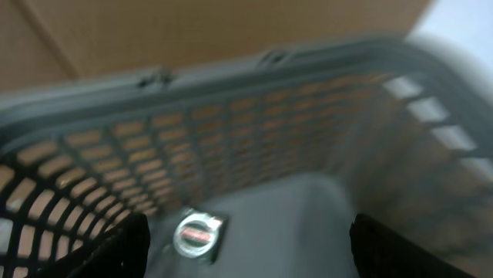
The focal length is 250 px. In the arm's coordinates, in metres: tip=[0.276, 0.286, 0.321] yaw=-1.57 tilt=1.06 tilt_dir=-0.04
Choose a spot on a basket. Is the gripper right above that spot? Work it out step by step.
Basket: at (148, 141)
Spot straight below the gripper: below the picture
Gap right in the picture ≈ -0.092 m
Gap up in the picture ≈ 0.115 m
Picture right, in the arm's axes = (cos(yaw), sin(yaw)) = (cos(-1.57), sin(-1.57)) = (0.001, -1.000)
Picture up, in the arm's axes = (-sin(yaw), cos(yaw)) = (1.000, 0.001)
Move = gap right × picture right + gap up × picture up = -0.092 × (0.001, -1.000) + 0.115 × (1.000, 0.001) = (0.115, 0.092) m
Goal = tip + move = (0.276, 0.286) + (0.115, 0.092) = (0.391, 0.378) m
Length of the move = √(0.115² + 0.092²) = 0.147 m
Lined up (within 0.02 m)? 0.147 ≥ 0.02, so no
